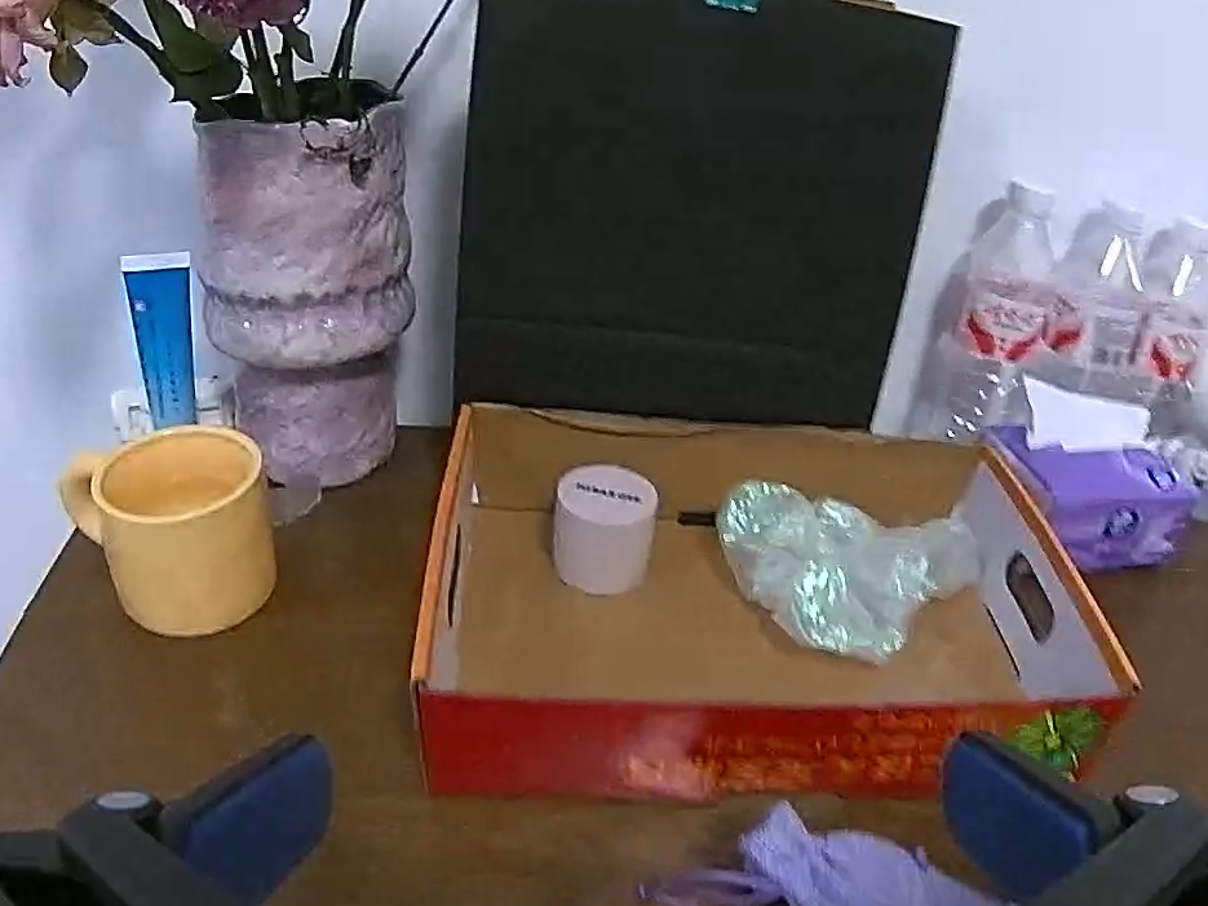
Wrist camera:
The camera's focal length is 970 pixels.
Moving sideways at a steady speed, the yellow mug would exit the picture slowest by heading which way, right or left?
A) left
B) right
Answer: B
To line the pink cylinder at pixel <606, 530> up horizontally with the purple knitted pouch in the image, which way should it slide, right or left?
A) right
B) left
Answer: A
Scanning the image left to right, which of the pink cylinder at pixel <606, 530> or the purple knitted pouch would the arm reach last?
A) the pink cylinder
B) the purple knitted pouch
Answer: B
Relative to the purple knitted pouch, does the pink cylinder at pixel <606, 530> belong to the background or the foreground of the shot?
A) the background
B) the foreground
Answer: A
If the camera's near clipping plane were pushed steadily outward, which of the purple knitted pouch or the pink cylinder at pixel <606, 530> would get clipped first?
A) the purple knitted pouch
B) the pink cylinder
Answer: A
